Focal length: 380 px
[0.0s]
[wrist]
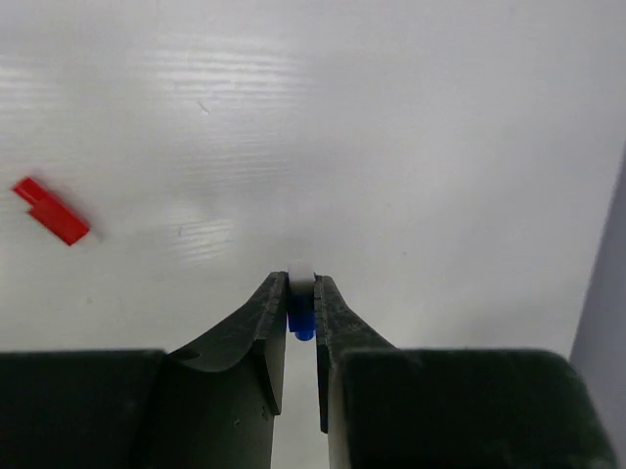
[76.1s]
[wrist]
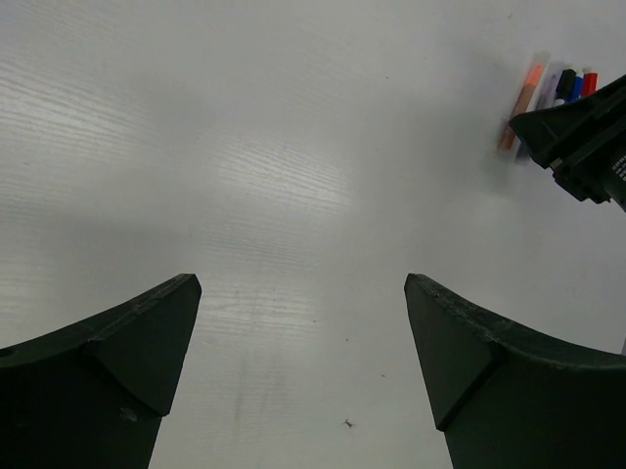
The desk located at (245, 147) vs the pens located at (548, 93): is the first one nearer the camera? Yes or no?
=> Yes
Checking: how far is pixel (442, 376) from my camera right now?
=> 0.111 m
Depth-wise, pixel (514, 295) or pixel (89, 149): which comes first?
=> Pixel (89, 149)
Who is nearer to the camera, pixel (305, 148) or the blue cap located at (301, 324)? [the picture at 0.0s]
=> The blue cap located at (301, 324)
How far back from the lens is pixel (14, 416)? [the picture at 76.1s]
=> 0.061 m
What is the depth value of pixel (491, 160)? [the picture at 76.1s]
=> 0.403 m
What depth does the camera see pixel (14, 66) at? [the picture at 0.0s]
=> 0.157 m
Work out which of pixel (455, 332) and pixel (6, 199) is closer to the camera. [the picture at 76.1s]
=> Pixel (455, 332)
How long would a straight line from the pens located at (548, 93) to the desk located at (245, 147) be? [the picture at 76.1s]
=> 0.360 m
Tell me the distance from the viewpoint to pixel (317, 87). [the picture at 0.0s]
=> 0.220 m
